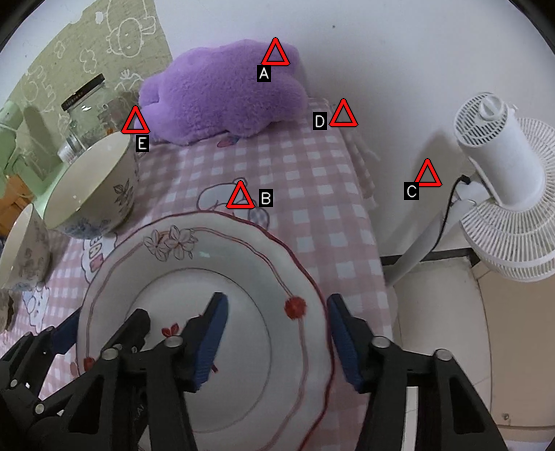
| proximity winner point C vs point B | point B |
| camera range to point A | 198mm |
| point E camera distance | 256mm |
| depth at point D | 321mm |
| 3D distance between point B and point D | 246mm |
